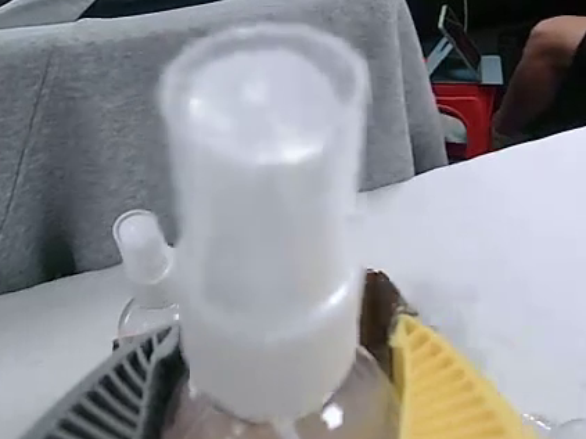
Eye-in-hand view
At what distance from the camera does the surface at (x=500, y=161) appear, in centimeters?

61.8 cm

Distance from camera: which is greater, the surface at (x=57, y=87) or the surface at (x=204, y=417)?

The surface at (x=57, y=87)

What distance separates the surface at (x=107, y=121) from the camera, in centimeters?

45.0 cm

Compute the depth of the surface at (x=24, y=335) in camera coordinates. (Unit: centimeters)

44.5 cm

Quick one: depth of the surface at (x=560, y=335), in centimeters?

40.9 cm

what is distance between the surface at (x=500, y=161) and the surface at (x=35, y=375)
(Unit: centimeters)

45.6 cm

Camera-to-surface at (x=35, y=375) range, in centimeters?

40.7 cm

